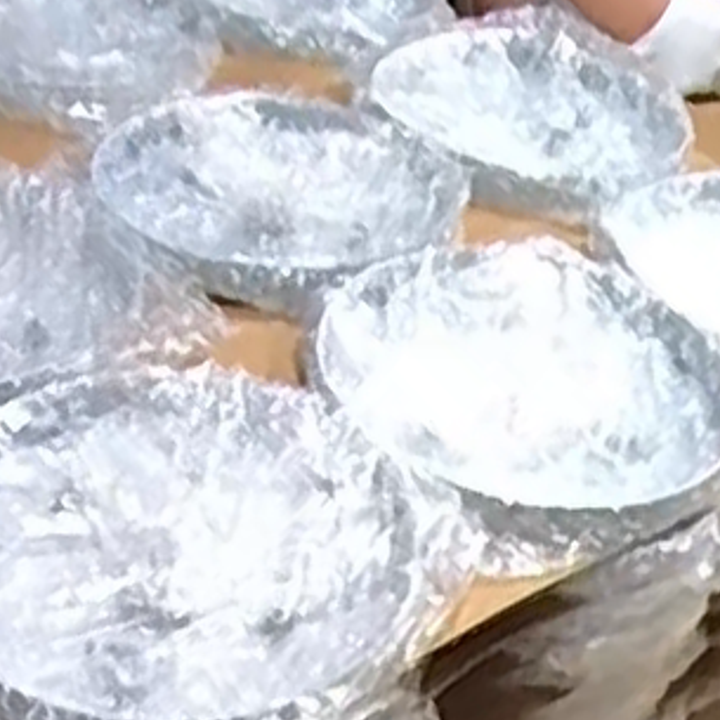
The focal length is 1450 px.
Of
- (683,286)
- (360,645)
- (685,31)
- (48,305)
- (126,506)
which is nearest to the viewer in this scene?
(360,645)

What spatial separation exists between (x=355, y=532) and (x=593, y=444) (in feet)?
0.327

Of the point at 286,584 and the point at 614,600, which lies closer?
the point at 286,584

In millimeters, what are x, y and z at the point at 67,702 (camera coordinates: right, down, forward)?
(-69, 81, 334)

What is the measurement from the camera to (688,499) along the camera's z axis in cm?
43.2

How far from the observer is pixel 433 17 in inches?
26.92

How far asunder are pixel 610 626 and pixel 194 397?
0.143 m

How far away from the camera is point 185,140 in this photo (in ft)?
1.879

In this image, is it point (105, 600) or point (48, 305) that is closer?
point (105, 600)

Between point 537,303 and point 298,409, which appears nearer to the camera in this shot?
point 298,409

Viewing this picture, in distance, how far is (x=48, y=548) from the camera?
0.396 metres

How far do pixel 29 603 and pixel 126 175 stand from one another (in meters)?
0.212

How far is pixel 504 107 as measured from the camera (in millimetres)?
636

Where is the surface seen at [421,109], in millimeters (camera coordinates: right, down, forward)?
(25, -103, 610)

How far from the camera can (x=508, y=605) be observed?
1.308 feet

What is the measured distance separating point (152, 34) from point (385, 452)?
295 mm

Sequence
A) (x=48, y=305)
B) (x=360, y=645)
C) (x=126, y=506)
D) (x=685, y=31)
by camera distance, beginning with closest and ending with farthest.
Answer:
1. (x=360, y=645)
2. (x=126, y=506)
3. (x=48, y=305)
4. (x=685, y=31)

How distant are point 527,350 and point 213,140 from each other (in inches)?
6.43

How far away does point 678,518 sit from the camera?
43.2 cm

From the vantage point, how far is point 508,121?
0.625 metres

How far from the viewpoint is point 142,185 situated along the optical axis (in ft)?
1.756

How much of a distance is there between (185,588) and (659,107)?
351 mm

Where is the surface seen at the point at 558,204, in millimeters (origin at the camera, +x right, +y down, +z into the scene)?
(77, -60, 573)
